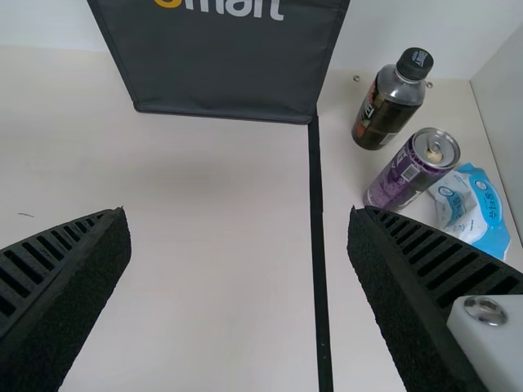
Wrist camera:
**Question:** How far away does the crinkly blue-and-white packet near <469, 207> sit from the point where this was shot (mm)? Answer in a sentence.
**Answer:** Relative to the camera, the crinkly blue-and-white packet near <469, 207> sits at a depth of 422 mm.

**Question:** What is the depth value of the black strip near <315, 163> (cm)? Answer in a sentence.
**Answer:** Measured from the camera, the black strip near <315, 163> is 51.3 cm away.

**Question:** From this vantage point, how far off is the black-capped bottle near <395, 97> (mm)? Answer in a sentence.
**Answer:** The range from the camera to the black-capped bottle near <395, 97> is 424 mm.

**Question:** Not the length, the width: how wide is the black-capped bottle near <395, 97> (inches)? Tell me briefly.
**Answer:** For the black-capped bottle near <395, 97>, the width is 2.7 in.

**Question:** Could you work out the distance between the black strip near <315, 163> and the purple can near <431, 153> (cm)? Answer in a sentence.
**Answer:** Taking depth into account, the black strip near <315, 163> and the purple can near <431, 153> are 19.0 cm apart.

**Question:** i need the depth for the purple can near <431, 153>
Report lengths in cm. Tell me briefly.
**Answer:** The depth of the purple can near <431, 153> is 35.4 cm.

